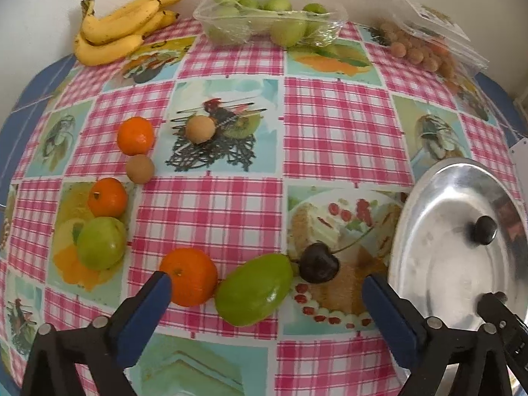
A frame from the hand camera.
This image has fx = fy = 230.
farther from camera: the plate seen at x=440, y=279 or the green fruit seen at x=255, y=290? the plate
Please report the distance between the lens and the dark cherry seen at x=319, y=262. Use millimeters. about 144 mm
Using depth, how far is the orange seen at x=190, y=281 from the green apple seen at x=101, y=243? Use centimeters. about 7.9 cm
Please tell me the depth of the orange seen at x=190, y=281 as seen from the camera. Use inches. about 5.0 in
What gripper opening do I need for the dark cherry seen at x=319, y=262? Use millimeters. about 26 mm
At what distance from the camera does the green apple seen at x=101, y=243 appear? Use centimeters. about 13.7 cm
